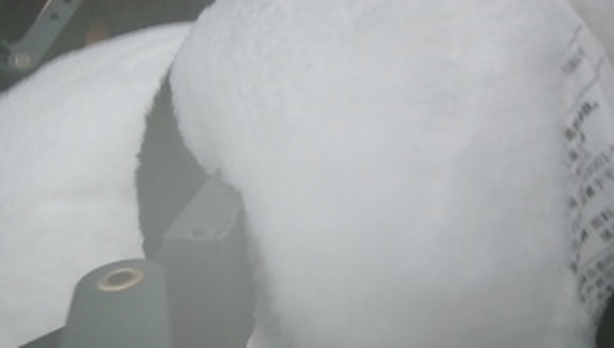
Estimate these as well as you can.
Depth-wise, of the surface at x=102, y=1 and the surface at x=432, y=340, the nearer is the surface at x=432, y=340.
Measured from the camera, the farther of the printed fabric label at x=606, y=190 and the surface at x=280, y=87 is the surface at x=280, y=87.
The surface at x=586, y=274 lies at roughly 2.5 in from the camera.
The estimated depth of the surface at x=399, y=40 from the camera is 2.8 in.
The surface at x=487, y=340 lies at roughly 2.4 in from the camera.
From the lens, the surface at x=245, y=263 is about 3.0 in away.
